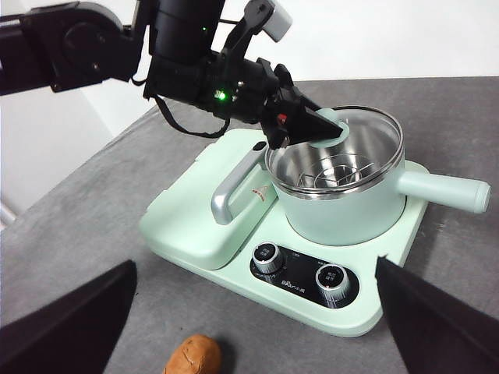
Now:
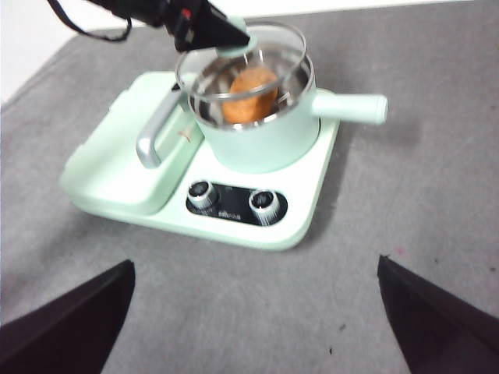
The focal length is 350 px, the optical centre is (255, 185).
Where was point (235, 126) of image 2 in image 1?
[310, 194]
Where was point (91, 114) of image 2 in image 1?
[180, 159]
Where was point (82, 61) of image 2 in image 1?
[181, 110]
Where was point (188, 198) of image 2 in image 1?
[253, 259]
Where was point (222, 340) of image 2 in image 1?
out of view
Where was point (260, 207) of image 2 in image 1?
[327, 284]
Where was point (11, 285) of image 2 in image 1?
hidden
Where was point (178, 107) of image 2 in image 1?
[258, 165]
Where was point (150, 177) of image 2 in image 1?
[219, 232]
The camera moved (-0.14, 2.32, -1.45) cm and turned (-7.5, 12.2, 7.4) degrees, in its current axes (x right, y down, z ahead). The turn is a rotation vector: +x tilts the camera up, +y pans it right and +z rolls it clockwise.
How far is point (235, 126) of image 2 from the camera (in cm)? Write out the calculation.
In image 1: (310, 194)
Lens distortion: small
With the camera's turn undone = (310, 194) rotated by (7.5, -12.2, -7.4) degrees = (233, 146)
Parallax in y = 146 - 126 = 20 px
Pixels from centre = 146 - 185 = -39 px
Depth = (focal length * move down - pixels from centre * move ahead) / parallax = (350 * 2.32 - (-39) * (-1.45)) / 20 = (812 - 56.55) / 20 = 755.45 / 20 = 37.8 cm
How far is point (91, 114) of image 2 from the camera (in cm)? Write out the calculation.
In image 1: (180, 159)
Lens distortion: small
With the camera's turn undone = (180, 159) rotated by (7.5, -12.2, -7.4) degrees = (89, 124)
Parallax in y = 124 - 114 = 10 px
Pixels from centre = 124 - 185 = -61 px
Depth = (focal length * move down - pixels from centre * move ahead) / parallax = (350 * 2.32 - (-61) * (-1.45)) / 10 = (812 - 88.45) / 10 = 723.55 / 10 = 72.4 cm
